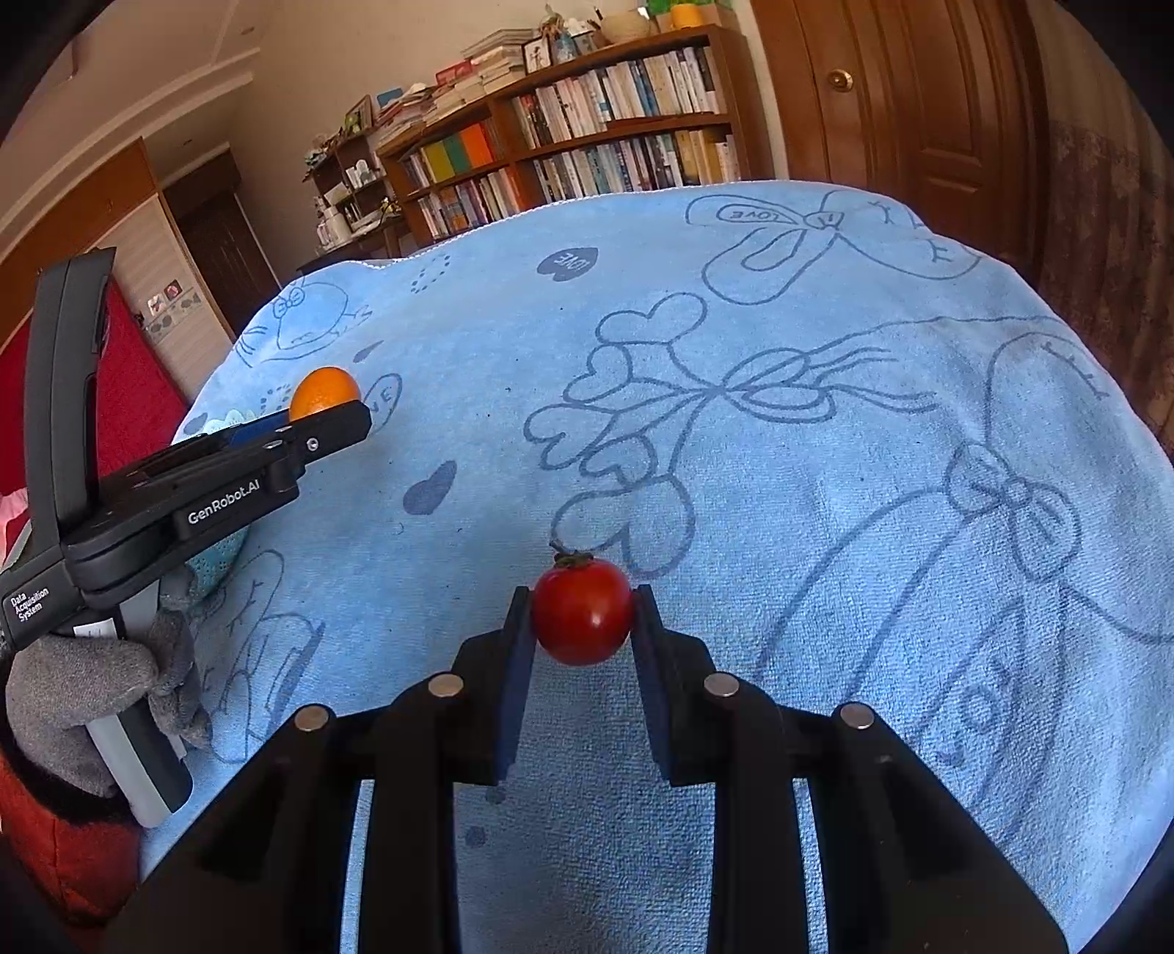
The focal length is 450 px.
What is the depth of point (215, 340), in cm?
255.7
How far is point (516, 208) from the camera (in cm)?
151.4
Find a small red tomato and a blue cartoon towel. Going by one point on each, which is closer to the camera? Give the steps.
Small red tomato: pixel (580, 607), depth ≈ 10.7 cm
Blue cartoon towel: pixel (866, 472), depth ≈ 16.3 cm
Depths: 10.7 < 16.3
Closer to the camera: small red tomato
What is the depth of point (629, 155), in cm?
111.2
